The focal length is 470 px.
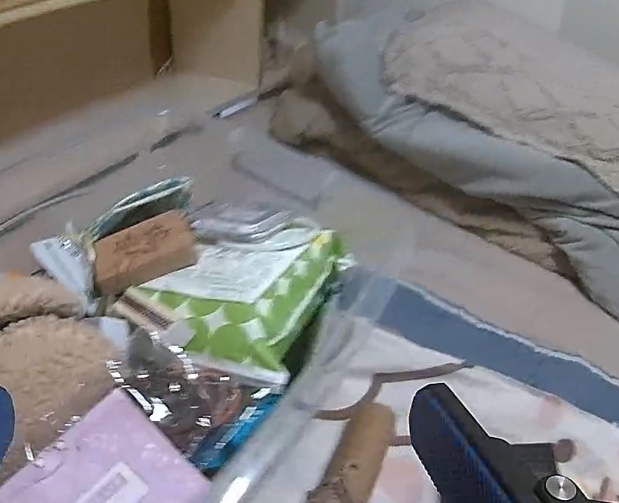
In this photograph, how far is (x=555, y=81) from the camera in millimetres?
647

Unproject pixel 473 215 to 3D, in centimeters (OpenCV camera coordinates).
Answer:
(25.5, -5.4, 69.2)

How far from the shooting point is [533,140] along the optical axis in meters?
0.620

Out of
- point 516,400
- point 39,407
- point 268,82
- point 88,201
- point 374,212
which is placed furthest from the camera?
point 268,82

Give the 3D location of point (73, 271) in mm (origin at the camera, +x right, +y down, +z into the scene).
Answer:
(-159, 14, 289)

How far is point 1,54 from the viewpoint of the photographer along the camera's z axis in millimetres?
629

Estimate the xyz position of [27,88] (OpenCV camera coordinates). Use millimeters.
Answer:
(-503, -306, 708)

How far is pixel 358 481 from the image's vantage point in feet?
1.078

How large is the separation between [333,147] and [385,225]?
44.8 centimetres

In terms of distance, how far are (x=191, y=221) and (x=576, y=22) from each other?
96.6 centimetres

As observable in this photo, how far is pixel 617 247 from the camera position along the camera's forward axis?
0.571 m

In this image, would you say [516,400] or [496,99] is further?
[496,99]

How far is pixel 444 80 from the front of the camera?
669 mm

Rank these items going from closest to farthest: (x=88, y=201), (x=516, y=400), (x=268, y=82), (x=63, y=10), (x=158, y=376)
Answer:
(x=158, y=376) < (x=516, y=400) < (x=88, y=201) < (x=63, y=10) < (x=268, y=82)

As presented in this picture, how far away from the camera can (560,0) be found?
81.6 cm

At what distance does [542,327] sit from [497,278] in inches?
3.90

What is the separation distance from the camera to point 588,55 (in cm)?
71.1

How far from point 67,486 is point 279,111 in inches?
28.62

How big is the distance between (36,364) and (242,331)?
11.7 cm

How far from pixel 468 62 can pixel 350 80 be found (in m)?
0.194

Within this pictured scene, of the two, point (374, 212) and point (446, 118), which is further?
point (446, 118)

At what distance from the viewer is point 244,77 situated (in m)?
0.938
